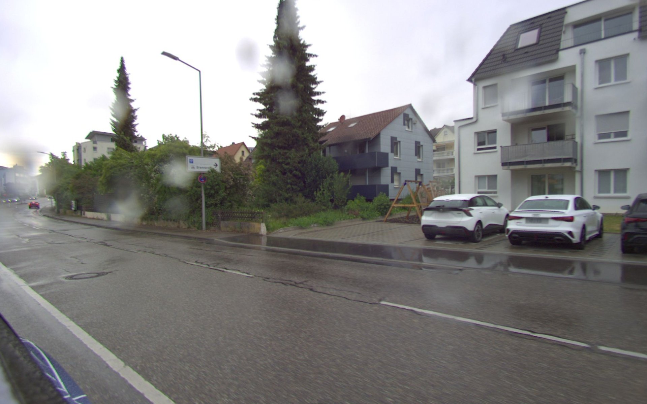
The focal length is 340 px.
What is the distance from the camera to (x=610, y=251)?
8.10 m

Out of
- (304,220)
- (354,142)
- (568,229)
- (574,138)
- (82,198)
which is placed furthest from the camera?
(82,198)

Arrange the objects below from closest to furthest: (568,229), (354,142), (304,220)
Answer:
1. (568,229)
2. (304,220)
3. (354,142)

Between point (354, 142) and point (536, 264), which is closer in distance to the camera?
point (536, 264)

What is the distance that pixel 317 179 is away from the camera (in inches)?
893

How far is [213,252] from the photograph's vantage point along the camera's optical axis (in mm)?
10663

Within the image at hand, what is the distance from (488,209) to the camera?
36.7 ft

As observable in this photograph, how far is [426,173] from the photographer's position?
3427 cm

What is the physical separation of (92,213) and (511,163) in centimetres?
3696

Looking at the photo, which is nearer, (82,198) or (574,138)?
(574,138)

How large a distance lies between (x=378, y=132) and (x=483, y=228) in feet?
62.1

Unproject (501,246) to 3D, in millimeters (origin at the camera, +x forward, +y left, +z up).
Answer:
(9585, -5232, -1279)

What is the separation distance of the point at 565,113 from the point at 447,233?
1353cm

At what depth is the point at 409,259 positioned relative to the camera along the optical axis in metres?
11.3

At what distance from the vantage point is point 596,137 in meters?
17.8

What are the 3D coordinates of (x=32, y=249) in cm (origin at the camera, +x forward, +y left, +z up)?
(1238, 1054, -175)

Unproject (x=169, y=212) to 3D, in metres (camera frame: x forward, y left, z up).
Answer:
(21.03, 9.31, -0.69)

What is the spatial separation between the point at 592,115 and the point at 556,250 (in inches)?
533

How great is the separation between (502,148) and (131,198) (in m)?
25.8

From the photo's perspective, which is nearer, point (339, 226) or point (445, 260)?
point (445, 260)

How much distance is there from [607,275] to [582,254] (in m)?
0.63

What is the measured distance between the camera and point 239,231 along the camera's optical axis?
16.0m

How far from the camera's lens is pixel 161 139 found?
190 ft
